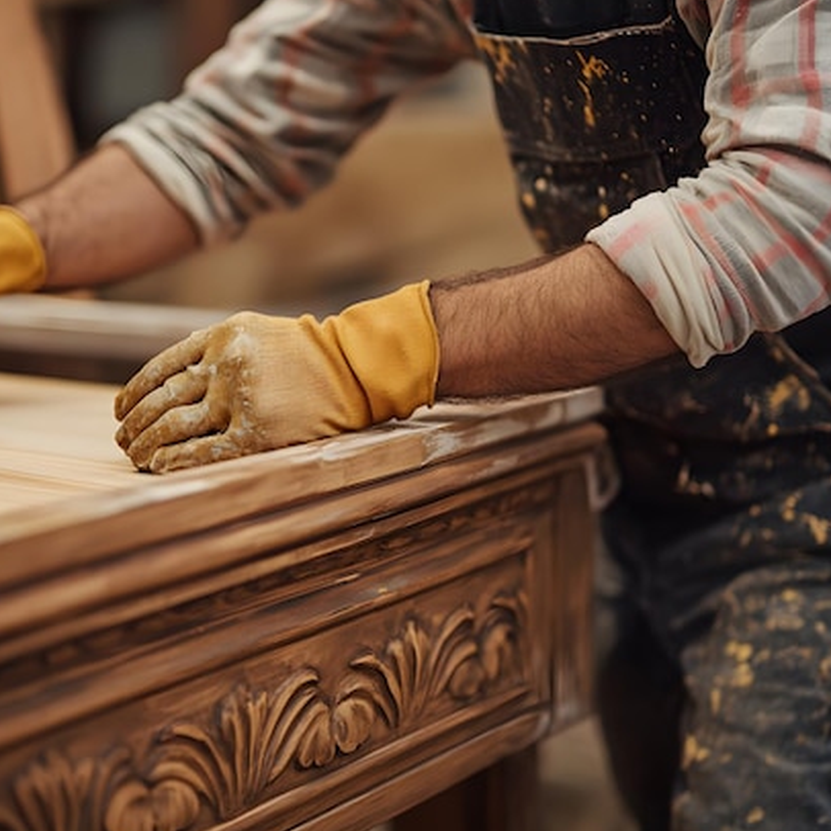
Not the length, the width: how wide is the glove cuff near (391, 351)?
Around 0.08m
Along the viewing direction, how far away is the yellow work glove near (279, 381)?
Around 1.47m
